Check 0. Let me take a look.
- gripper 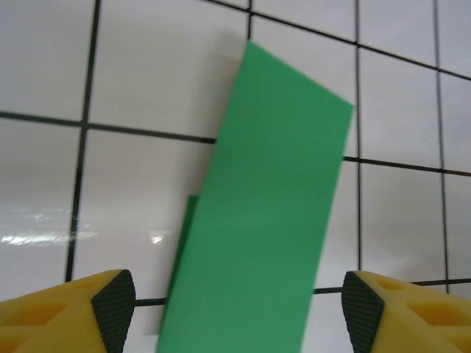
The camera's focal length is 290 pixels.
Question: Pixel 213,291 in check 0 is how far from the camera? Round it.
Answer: From the lens, pixel 213,291 in check 0 is about 18 cm away.

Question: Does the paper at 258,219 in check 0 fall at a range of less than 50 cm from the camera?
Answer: yes

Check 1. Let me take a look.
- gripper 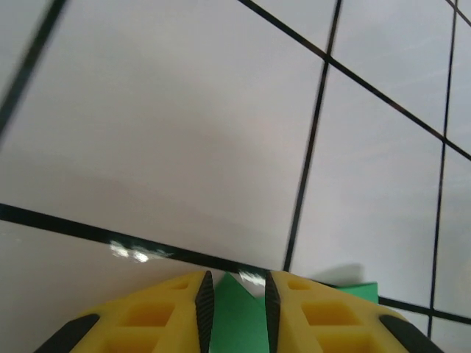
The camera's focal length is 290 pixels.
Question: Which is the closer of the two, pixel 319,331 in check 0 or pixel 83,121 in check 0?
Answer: In the comparison between pixel 319,331 in check 0 and pixel 83,121 in check 0, the closer to the camera is pixel 83,121 in check 0.

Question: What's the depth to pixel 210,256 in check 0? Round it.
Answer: The depth of pixel 210,256 in check 0 is 18 cm.

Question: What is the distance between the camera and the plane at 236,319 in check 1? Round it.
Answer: From the lens, the plane at 236,319 in check 1 is about 10 cm away.

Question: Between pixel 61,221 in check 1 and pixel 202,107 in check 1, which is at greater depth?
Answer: Between pixel 61,221 in check 1 and pixel 202,107 in check 1, the greater distance from the camera belongs to pixel 202,107 in check 1.

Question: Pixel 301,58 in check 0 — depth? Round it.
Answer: Pixel 301,58 in check 0 sits 22 cm from the camera.

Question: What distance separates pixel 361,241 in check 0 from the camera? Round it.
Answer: Looking through the camera, pixel 361,241 in check 0 is about 23 cm away.

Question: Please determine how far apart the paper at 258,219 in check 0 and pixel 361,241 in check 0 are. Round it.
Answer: Taking depth into account, the paper at 258,219 in check 0 and pixel 361,241 in check 0 are 9 cm apart.

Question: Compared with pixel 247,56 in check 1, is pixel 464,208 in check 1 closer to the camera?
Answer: no

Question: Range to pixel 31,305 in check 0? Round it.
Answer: Seen from the camera, pixel 31,305 in check 0 lies at a depth of 7 cm.

